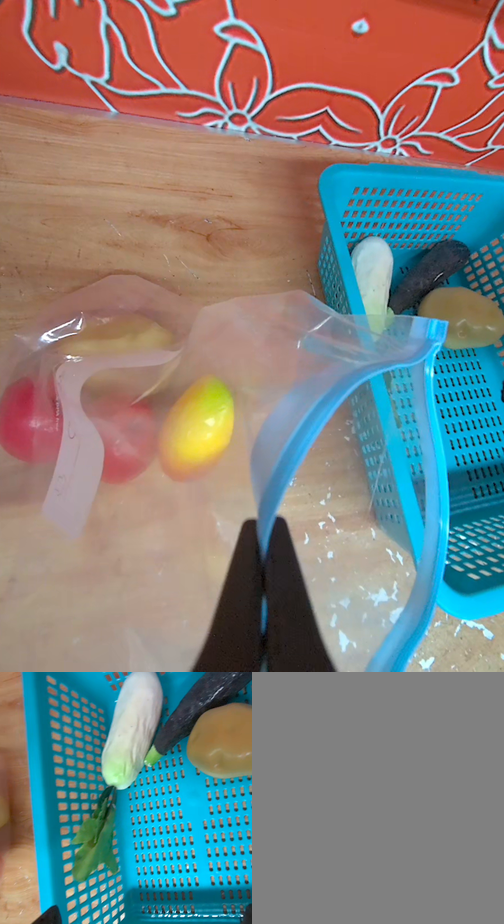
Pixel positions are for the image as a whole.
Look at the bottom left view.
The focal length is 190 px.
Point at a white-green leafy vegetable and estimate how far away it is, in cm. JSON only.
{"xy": [132, 730], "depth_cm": 20.3}
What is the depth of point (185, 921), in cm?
22.5
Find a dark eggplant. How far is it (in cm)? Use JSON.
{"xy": [205, 695], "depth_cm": 19.7}
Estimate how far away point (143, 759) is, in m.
0.22
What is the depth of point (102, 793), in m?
0.21
